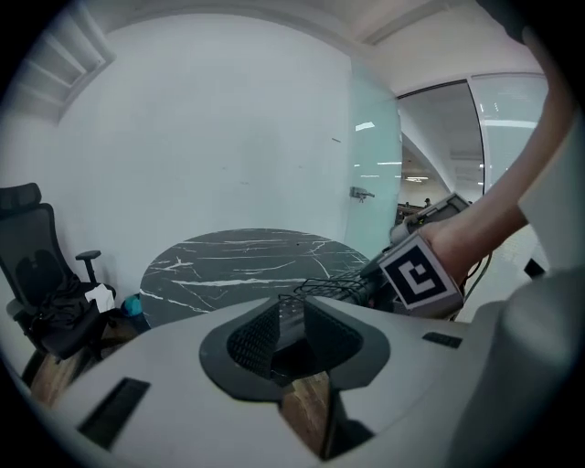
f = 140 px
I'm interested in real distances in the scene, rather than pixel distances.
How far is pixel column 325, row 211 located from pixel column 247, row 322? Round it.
The real-world distance between pixel column 325, row 211 and pixel column 247, row 322 is approximately 102cm.
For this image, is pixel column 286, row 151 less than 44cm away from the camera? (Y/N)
N
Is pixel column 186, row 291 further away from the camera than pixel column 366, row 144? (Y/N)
N
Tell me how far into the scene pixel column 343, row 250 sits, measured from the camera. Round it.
Along the camera's viewing axis, pixel column 343, row 250 is 60cm out.
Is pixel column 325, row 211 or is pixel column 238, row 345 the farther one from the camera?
Comparing pixel column 238, row 345 and pixel column 325, row 211, the more distant object is pixel column 325, row 211.
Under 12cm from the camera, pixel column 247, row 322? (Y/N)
Y
